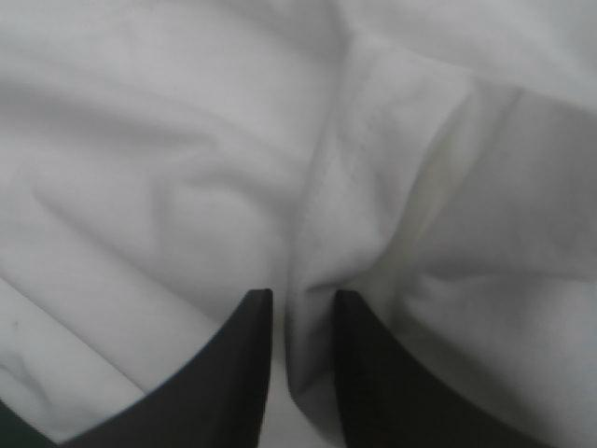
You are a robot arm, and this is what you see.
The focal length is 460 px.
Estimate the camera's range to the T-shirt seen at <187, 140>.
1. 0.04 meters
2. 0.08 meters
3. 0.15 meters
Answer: 3
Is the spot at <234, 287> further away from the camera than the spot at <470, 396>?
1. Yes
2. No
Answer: 1
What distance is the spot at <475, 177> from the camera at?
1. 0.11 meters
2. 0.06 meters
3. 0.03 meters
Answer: 1
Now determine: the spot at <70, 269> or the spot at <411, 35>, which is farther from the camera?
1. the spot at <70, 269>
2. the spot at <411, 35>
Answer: 1
